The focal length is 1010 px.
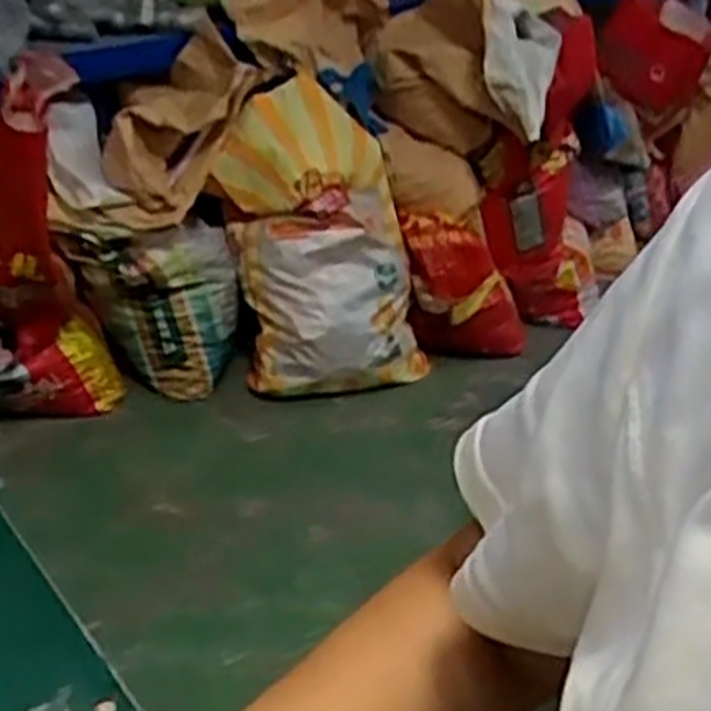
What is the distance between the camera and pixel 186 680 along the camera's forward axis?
4.328 ft

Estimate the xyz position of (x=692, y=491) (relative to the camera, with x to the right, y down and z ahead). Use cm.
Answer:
(8.4, 3.4, 25.5)

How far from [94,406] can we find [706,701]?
1.76 m

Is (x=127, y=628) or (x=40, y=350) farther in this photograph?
(x=40, y=350)

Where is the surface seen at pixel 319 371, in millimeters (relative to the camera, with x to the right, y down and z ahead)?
(-68, 31, 1903)

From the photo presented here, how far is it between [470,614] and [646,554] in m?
0.11

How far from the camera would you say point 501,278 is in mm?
1999

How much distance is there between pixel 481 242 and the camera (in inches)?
80.42

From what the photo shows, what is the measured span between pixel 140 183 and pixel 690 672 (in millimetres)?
1646

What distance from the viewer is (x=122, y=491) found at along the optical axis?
1692 millimetres

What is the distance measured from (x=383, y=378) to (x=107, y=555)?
65.0cm

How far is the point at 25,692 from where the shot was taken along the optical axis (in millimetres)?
434

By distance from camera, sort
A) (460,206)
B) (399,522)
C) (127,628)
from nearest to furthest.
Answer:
(127,628) < (399,522) < (460,206)

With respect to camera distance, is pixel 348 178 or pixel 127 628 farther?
pixel 348 178

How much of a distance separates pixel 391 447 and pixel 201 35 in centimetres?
86.0

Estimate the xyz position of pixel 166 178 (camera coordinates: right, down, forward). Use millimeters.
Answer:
(-337, -316, 1803)

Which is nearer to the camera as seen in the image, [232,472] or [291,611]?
[291,611]

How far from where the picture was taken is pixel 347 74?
76.30 inches

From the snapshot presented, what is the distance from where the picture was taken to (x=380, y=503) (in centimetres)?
164.2

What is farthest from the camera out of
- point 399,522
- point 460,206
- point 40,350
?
point 460,206

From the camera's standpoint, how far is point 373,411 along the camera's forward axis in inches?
74.55

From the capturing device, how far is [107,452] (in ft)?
5.81

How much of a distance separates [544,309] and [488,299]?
19.6 centimetres
